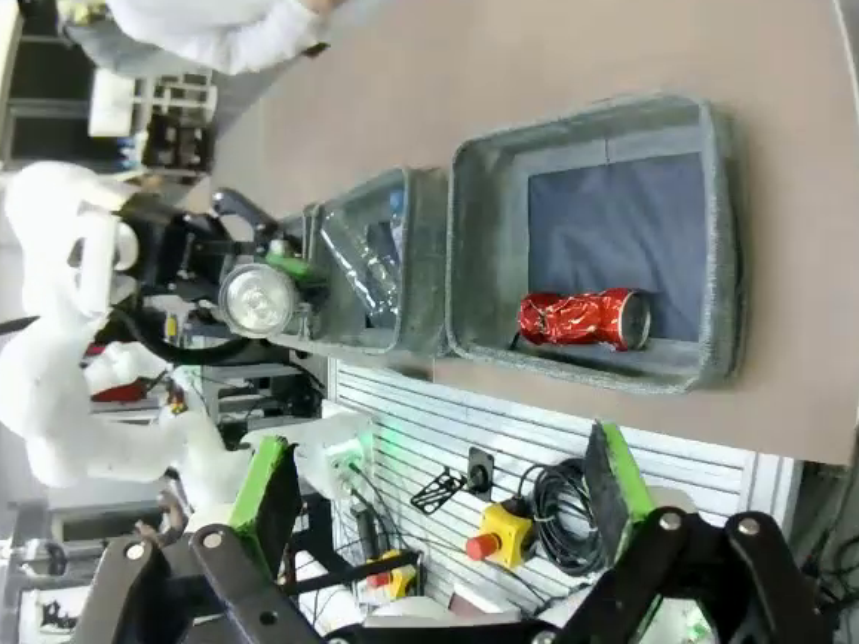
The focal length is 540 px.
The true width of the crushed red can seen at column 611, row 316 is 43 mm.
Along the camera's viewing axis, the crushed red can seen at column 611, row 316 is 434 mm out.
